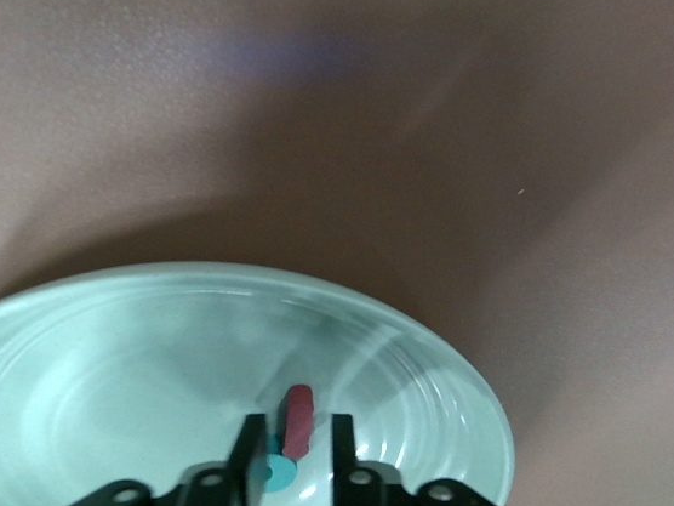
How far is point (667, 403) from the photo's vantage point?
183mm

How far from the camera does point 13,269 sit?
124 mm

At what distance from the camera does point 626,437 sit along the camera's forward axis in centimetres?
19.2

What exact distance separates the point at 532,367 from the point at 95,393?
0.146 metres

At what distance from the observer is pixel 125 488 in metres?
0.107

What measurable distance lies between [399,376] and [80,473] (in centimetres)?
11.9

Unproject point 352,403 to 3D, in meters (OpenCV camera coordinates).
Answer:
(0.005, 0.050, 0.155)

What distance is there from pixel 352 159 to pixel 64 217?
75 millimetres

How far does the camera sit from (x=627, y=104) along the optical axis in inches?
4.73

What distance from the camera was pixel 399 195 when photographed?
125 millimetres

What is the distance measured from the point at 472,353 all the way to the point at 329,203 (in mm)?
75

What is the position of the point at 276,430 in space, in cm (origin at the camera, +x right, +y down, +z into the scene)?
(-2.0, 6.0, 15.8)

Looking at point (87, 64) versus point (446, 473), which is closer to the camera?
point (87, 64)

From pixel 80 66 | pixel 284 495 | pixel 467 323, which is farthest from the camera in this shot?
pixel 284 495

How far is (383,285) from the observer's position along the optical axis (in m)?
0.139

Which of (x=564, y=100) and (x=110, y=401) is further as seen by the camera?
(x=110, y=401)

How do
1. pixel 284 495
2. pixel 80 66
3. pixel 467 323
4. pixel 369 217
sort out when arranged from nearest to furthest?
pixel 80 66
pixel 369 217
pixel 467 323
pixel 284 495

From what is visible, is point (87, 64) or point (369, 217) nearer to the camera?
point (87, 64)

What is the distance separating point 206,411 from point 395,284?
76 millimetres

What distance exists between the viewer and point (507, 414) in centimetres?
17.6

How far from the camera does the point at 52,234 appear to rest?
120 millimetres

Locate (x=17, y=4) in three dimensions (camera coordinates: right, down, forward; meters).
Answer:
(-0.065, -0.051, 0.095)

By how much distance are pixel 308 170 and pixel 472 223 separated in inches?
1.91
